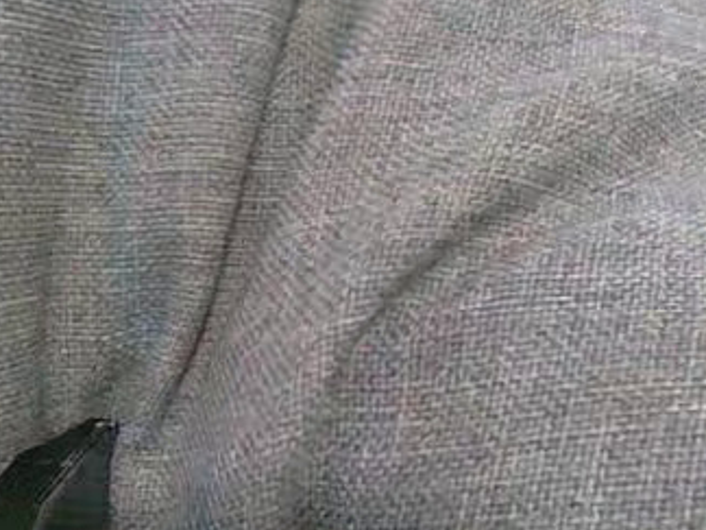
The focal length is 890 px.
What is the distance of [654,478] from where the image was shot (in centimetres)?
7.0

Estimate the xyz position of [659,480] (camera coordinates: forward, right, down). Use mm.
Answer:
(69, 24, 17)

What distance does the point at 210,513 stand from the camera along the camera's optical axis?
0.290 ft

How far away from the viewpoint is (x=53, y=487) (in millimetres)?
82

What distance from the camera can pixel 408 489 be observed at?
77mm

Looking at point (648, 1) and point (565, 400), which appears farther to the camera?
point (648, 1)

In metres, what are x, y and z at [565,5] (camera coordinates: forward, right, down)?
(0.105, 0.024, -0.029)

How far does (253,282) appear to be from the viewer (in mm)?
98

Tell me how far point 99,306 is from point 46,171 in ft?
0.051

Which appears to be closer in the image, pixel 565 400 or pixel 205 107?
pixel 565 400

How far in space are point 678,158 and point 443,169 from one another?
0.081 feet

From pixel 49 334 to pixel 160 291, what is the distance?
0.013m

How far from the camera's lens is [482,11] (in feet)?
0.338

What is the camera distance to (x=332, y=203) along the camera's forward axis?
0.094 meters

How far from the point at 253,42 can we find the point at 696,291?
0.055 meters

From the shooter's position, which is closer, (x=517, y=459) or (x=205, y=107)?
(x=517, y=459)

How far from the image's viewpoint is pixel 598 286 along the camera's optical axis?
7.9 centimetres

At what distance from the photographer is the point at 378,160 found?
94 millimetres

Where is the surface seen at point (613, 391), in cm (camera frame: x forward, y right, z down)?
(7.4, 2.1, 1.0)
